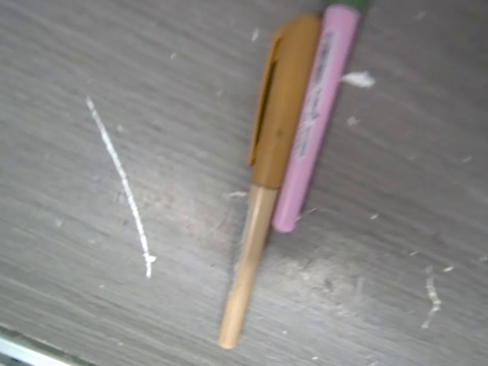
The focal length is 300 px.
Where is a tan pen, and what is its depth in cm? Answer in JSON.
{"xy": [250, 265], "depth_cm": 13.3}
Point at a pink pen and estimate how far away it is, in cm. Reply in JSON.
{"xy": [312, 122], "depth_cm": 11.3}
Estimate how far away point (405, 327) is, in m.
0.149
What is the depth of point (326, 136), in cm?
12.5
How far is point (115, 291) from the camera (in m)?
0.152
